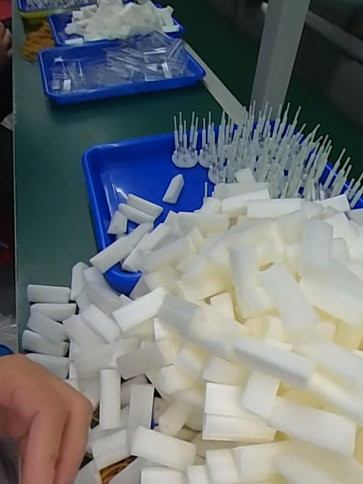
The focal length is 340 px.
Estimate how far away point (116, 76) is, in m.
0.742
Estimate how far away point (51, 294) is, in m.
0.378
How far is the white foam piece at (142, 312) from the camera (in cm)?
26.9
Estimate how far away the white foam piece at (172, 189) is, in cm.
46.1
